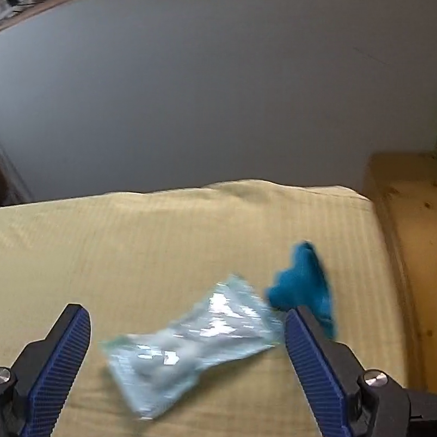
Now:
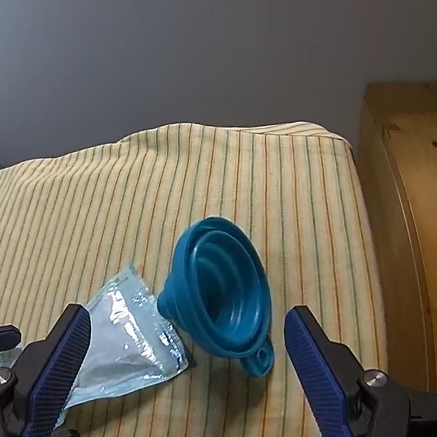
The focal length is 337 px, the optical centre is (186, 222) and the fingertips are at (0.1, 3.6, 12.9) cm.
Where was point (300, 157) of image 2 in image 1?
[343, 211]
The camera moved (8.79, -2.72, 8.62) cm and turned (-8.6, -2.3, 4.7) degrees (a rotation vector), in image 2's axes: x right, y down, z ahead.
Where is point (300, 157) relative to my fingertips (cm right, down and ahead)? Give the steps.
In image 1: (343, 211)
Lens distortion: too large to triangulate
Depth ≈ 20.5 cm
Right of the camera ≈ 7.3 cm
Down from the camera ≈ -4.2 cm
From the fingertips = (right, down, depth) − fingertips = (7.3, -4.2, 20.5) − (0.1, 3.6, 12.9) = (7.2, -7.8, 7.6) cm
Would closing now pinch that exact spot? no
